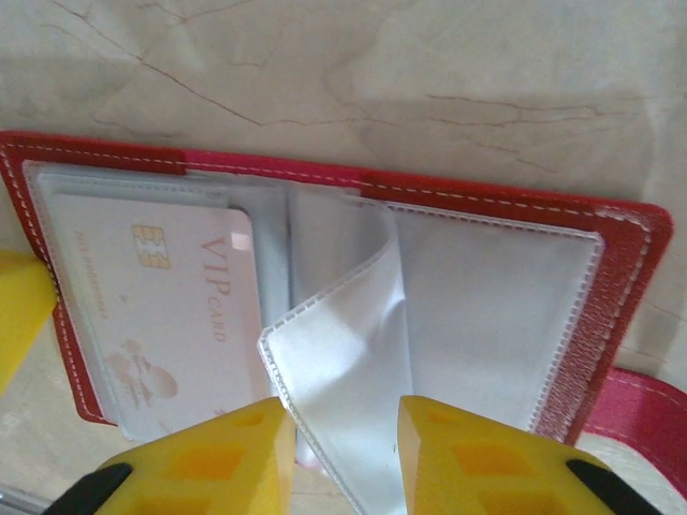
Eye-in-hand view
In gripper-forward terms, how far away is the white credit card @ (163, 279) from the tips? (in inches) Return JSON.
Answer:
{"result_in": 1.1}
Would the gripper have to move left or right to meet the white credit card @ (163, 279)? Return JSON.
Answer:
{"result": "left"}
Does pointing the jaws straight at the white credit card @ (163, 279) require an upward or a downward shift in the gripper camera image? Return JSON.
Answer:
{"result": "up"}
